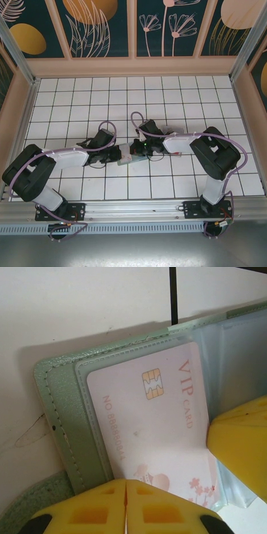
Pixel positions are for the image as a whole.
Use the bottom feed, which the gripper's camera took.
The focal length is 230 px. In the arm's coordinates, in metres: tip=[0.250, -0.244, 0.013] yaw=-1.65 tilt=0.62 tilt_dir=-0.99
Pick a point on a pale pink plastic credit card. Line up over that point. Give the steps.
Pale pink plastic credit card: pixel (152, 423)
Spot straight below the gripper: (124, 489)
Gap right in the image ≈ 0.015 m
Gap up in the image ≈ 0.026 m
Image right, in the arm's axes = (cos(yaw), sin(yaw)) = (cos(-1.65), sin(-1.65)) = (-0.079, -0.997)
Image up, in the arm's axes = (-sin(yaw), cos(yaw)) = (0.997, -0.079)
Move = gap right × image right + gap up × image up = 0.015 × (-0.079, -0.997) + 0.026 × (0.997, -0.079) = (0.025, -0.017) m
New position = tip + move = (0.250, -0.244) + (0.025, -0.017) = (0.275, -0.261) m
Distance to move = √(0.025² + (-0.017)²) = 0.030 m
Lined up to begin with (within 0.02 m)? 0.030 ≥ 0.02, so no
